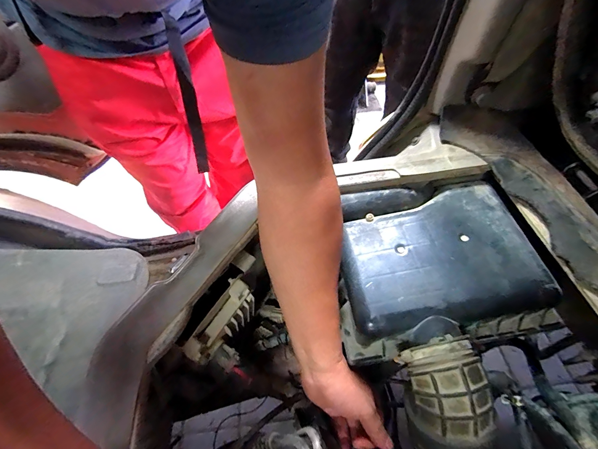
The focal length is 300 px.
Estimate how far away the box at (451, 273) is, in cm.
38.9
